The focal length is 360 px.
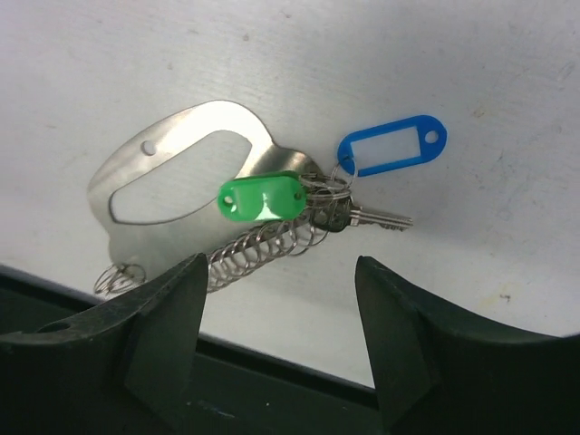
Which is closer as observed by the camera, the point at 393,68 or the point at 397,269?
the point at 393,68

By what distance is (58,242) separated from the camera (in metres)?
0.24

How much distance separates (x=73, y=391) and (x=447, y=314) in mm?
76

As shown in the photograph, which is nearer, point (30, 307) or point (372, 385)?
point (372, 385)

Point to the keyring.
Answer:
[186, 122]

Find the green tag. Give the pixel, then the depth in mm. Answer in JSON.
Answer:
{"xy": [262, 198], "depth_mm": 178}

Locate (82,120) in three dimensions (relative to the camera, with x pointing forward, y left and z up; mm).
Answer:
(188, 109, 51)

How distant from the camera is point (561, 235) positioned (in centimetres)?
17.0

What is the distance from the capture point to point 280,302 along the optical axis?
0.745ft

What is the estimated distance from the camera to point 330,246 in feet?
0.65

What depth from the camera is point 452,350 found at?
0.06 meters

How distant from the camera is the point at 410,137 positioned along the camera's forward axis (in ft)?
0.53

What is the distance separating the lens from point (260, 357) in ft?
0.85

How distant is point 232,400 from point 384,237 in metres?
0.20

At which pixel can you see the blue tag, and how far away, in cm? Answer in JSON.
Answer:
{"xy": [393, 144], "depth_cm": 16.3}

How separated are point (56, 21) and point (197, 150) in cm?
8.5

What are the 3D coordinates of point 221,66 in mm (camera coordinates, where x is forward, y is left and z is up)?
(161, 30, 68)

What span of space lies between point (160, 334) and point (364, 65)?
12.8cm

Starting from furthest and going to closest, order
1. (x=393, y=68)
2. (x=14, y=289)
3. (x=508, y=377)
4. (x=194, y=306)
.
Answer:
(x=14, y=289) → (x=393, y=68) → (x=194, y=306) → (x=508, y=377)

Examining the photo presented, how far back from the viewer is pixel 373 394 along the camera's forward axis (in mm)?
257
